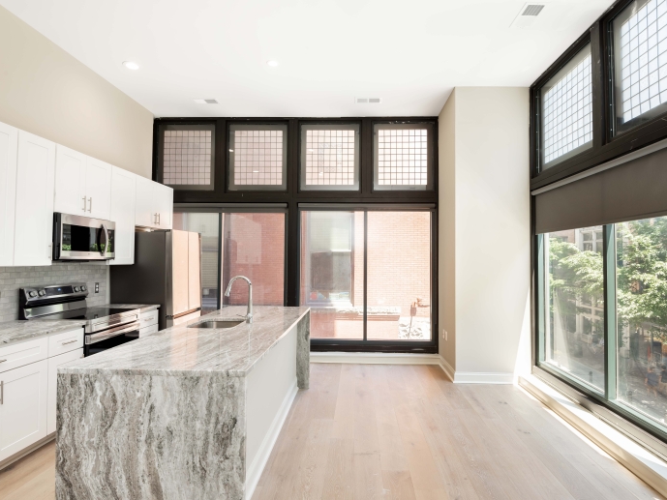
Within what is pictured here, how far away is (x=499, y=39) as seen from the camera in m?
3.12

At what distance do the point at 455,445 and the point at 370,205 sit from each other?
9.95 ft

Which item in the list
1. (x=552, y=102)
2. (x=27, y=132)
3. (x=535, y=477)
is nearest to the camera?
(x=535, y=477)

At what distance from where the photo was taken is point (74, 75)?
3.57 meters

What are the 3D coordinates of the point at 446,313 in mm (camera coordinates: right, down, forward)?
(1382, 777, 4456)

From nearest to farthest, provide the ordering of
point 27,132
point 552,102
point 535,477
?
point 535,477
point 27,132
point 552,102

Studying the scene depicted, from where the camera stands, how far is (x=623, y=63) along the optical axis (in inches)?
106

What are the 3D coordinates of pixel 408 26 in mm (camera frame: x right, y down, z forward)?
(609, -1817, 2989)

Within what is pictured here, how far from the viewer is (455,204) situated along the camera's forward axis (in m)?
4.07

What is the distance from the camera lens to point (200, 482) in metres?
1.80

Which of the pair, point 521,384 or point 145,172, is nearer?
point 521,384

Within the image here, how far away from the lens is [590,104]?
9.87 ft

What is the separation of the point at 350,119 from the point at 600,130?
293 centimetres

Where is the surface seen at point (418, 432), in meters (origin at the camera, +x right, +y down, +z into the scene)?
(0.67, 1.44, 2.89)

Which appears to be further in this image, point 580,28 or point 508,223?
point 508,223

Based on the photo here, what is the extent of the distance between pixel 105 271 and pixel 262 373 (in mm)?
2634

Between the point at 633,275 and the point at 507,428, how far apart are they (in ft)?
4.94

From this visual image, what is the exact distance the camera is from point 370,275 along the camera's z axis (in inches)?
194

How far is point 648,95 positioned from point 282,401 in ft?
11.6

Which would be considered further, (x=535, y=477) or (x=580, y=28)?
(x=580, y=28)

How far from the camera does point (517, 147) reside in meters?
4.01

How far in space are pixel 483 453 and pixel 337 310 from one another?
2.65 m

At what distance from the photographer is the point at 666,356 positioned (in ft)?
7.43
